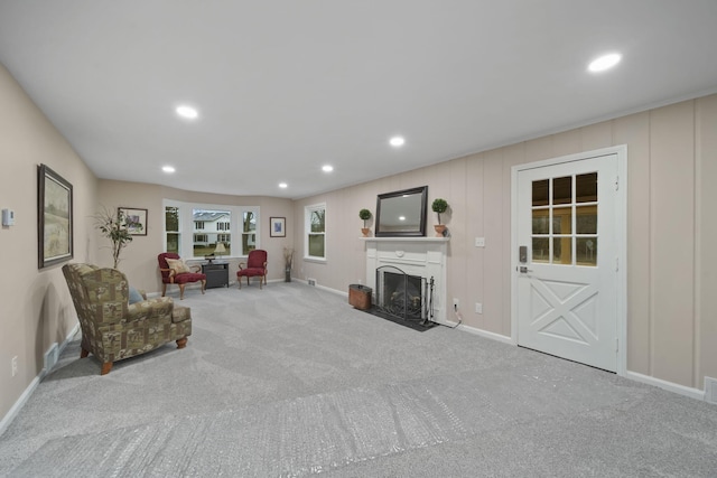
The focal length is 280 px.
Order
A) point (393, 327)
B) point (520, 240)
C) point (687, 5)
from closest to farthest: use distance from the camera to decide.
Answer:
point (687, 5) < point (520, 240) < point (393, 327)

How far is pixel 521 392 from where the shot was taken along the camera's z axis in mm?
2246

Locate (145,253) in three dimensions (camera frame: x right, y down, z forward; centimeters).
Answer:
(-435, 30, 573)

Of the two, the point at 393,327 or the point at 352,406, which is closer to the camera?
the point at 352,406

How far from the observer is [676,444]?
1.69m

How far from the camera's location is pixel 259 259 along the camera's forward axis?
7012mm

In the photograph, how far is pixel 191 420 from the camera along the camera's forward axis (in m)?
1.87

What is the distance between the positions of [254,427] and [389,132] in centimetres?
279

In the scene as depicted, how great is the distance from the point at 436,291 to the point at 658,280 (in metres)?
2.24

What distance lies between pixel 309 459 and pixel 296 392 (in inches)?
28.1

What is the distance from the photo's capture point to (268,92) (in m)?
2.15

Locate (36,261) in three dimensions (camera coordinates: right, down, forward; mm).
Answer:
(-2642, 184, 2307)

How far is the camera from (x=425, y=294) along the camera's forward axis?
4.14 metres

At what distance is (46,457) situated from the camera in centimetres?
154

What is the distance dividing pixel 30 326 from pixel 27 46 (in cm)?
200

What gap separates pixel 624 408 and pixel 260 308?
4565mm

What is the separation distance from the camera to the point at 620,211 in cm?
251

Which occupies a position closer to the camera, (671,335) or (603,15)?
(603,15)

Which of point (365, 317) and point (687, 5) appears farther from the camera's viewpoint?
point (365, 317)

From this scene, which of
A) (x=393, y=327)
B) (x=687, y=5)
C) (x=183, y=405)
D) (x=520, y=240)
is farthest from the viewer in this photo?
(x=393, y=327)

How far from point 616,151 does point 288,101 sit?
2920 mm

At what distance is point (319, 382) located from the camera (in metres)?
2.38

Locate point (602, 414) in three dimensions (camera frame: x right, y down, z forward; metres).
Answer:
(1.70, 1.23, 1.97)
